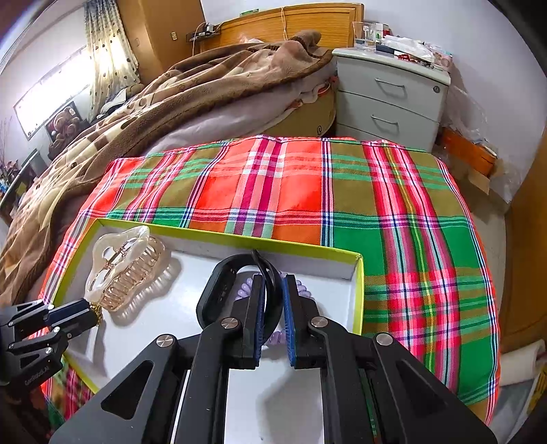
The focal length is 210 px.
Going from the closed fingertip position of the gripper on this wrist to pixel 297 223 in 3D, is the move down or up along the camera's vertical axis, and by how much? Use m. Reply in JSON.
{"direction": "up", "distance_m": 0.041}

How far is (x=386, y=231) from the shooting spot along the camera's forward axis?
16.2 centimetres

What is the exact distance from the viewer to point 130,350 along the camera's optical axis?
0.12 metres

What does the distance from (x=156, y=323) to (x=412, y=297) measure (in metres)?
0.20

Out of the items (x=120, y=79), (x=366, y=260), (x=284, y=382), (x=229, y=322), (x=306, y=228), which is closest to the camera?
(x=229, y=322)

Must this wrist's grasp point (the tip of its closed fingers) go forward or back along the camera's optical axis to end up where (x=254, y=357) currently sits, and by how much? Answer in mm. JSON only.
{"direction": "back", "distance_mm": 69}

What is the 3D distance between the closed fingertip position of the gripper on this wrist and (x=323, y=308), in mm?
38

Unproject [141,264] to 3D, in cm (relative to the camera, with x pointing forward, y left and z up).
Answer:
(15.1, 11.0, -3.0)

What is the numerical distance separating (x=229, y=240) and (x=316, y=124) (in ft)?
2.26

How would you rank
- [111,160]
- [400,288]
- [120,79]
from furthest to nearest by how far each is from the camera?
1. [120,79]
2. [111,160]
3. [400,288]

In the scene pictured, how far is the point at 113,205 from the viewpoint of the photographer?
0.25 metres

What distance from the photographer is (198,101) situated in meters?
0.44

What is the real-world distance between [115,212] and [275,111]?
19.34 inches

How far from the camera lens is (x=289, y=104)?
1.842 feet

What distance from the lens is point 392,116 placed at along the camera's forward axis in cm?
55.3

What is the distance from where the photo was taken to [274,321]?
112mm

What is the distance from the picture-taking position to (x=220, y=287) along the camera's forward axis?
13.8cm

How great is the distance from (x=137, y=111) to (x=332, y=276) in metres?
1.01

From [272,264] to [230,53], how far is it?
4.316ft

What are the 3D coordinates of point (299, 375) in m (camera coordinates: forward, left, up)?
(0.109, -0.017, -0.092)

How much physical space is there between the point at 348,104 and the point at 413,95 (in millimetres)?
253

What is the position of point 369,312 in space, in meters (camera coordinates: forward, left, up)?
(0.127, -0.068, -0.058)

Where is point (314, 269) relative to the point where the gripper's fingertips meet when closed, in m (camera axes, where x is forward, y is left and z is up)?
(0.011, -0.028, 0.009)

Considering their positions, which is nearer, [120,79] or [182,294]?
[182,294]

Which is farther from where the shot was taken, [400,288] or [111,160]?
[111,160]

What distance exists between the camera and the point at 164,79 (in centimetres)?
88.3

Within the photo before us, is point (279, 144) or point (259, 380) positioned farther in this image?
point (279, 144)
